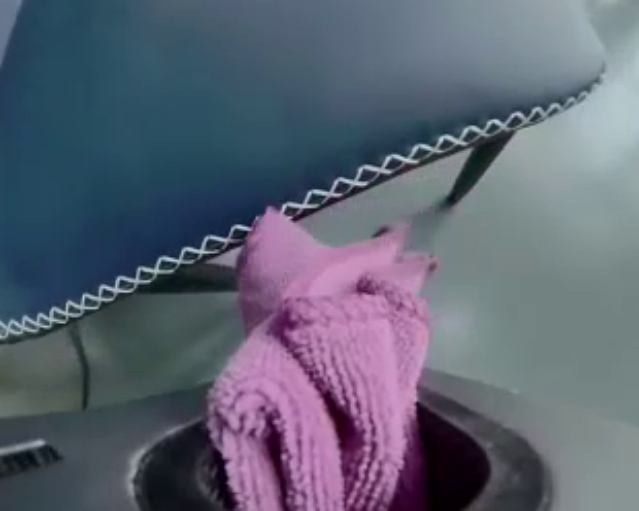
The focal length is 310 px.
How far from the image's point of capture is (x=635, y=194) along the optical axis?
0.462 metres

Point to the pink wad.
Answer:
(316, 406)

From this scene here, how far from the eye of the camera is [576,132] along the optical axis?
1.616ft

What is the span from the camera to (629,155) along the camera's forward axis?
467mm

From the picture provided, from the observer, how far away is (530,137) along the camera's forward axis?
1.660 ft

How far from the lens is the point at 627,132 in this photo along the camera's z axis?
1.541ft
